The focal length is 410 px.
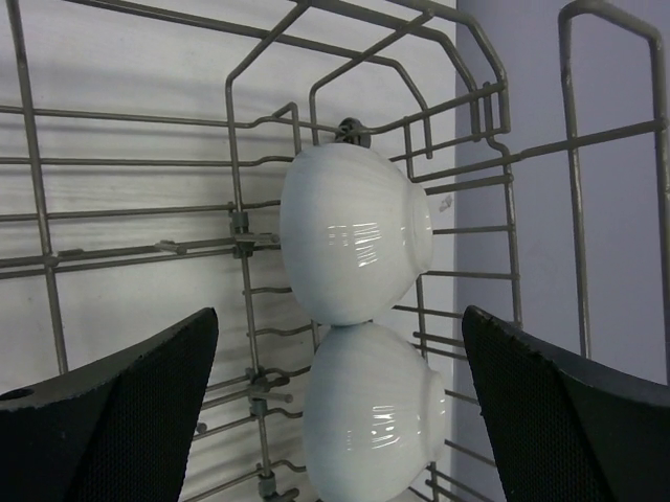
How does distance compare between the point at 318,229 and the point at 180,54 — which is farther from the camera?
the point at 180,54

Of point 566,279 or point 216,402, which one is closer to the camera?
point 216,402

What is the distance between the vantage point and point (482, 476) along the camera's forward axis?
47.3 centimetres

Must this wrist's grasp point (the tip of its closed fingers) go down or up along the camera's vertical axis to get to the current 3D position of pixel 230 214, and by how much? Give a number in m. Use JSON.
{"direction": "up", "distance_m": 0.048}

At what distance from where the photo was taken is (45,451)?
0.062 meters

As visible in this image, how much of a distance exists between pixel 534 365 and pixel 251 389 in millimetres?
241

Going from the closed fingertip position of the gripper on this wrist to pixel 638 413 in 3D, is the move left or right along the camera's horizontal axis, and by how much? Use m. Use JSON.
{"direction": "right", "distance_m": 0.046}

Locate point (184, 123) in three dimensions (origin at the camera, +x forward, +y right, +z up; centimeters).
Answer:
(25.9, -10.0, 8.5)

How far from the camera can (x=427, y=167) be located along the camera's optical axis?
429 mm

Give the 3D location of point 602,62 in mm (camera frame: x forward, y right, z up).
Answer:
(383, 244, 184)

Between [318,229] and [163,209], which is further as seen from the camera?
[163,209]

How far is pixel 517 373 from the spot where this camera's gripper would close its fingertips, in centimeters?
6.6

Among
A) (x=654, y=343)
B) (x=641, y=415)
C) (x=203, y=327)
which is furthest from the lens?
(x=654, y=343)

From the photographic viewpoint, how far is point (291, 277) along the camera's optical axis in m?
0.242

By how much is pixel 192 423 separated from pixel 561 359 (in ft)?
0.341

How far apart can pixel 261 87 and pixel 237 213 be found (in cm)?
10.3

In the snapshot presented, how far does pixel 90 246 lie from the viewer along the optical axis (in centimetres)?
25.0

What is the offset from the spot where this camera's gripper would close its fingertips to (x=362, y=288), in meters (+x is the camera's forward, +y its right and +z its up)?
(0.095, 0.013, 0.000)

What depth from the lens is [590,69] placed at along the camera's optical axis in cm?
39.0

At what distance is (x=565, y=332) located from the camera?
0.414 m

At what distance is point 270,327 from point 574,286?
0.301 m

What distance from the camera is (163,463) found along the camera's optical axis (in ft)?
0.336

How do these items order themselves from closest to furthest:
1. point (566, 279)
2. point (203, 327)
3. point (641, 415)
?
point (641, 415), point (203, 327), point (566, 279)

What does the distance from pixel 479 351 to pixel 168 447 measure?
0.309 ft

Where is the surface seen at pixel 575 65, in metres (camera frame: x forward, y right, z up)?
(0.401, 0.229, 0.190)

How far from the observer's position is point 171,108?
27.6cm

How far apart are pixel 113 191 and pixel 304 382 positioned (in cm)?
20.0
